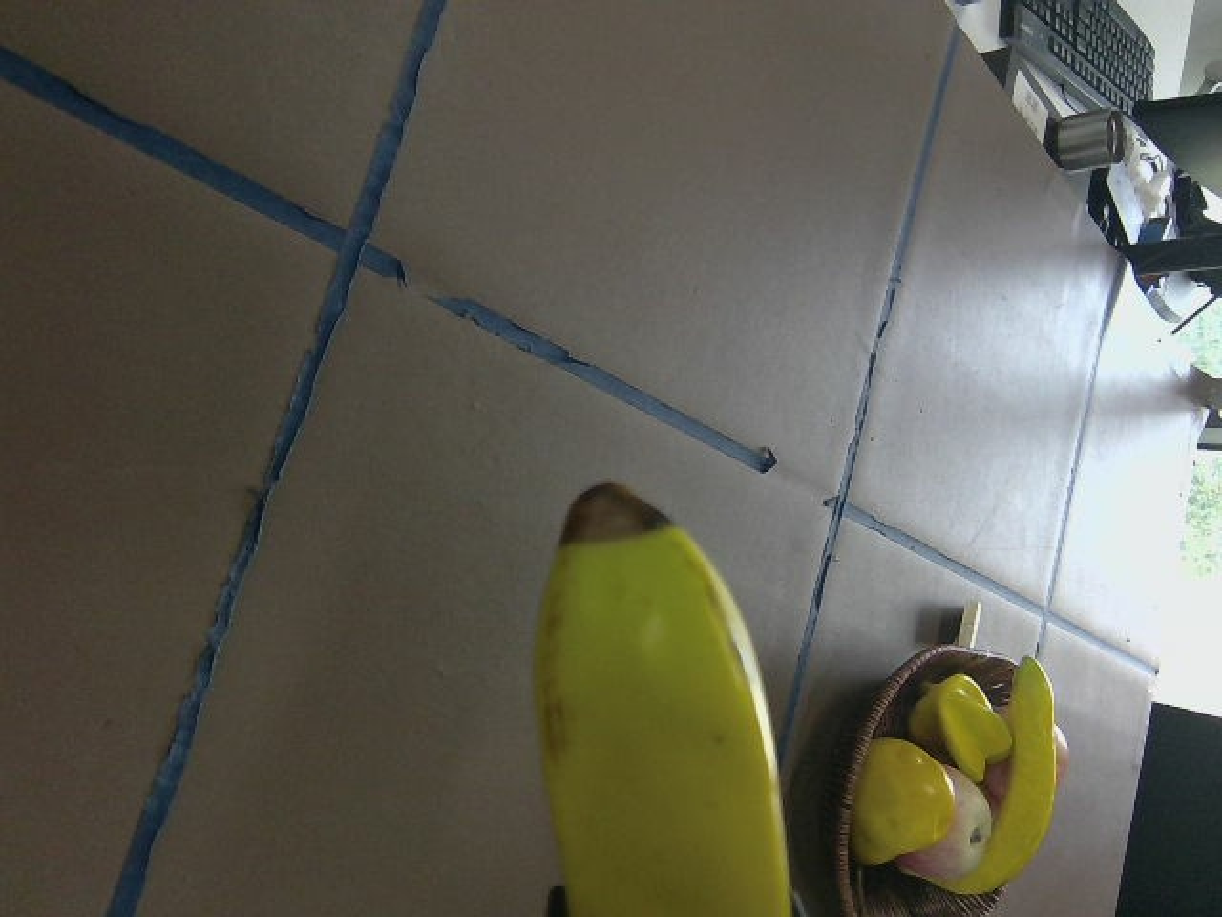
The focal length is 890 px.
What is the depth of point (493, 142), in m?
0.419
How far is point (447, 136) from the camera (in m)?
0.402
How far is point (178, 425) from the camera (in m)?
0.333
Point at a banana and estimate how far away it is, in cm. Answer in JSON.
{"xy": [659, 759], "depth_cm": 16.3}
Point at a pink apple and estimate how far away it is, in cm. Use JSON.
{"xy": [951, 858], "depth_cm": 62.8}
